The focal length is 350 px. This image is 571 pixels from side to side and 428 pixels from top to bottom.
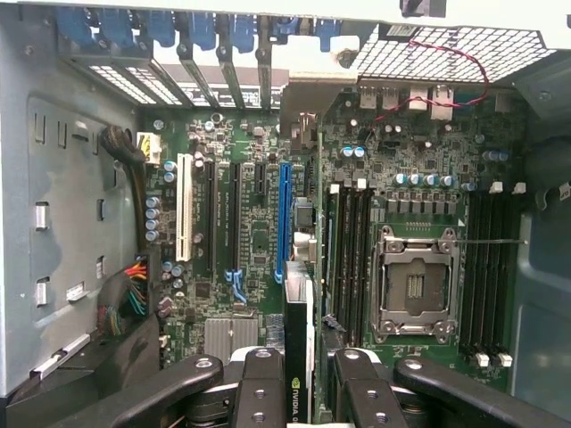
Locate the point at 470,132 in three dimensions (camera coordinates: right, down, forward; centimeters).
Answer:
(15.9, -7.3, 29.7)

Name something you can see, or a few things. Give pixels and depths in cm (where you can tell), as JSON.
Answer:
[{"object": "green motherboard", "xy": [240, 259], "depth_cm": 29.7}, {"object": "gpu", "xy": [297, 320]}, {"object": "empty CPU socket", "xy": [416, 286], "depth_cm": 30.3}]

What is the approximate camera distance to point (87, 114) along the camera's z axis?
8.32 inches

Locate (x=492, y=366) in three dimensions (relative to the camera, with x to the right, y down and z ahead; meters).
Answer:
(0.183, 0.131, 0.306)

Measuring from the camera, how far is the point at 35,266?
169mm

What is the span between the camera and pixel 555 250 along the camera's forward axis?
0.271 meters

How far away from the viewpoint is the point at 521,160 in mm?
298

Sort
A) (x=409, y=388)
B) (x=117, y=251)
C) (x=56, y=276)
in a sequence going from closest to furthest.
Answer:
1. (x=409, y=388)
2. (x=56, y=276)
3. (x=117, y=251)

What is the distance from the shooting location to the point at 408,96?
27.1 cm

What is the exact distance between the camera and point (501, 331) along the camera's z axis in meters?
0.306

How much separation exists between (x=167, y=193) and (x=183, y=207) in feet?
0.068

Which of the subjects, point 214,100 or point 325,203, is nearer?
point 214,100

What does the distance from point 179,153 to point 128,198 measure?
2.14 inches

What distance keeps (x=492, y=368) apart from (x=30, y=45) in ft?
1.312

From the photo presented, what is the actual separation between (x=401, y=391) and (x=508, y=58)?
21.3 cm

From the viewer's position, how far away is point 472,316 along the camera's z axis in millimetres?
306

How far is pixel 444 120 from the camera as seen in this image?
29.4 centimetres

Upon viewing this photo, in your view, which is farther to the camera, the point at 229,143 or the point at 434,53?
the point at 229,143
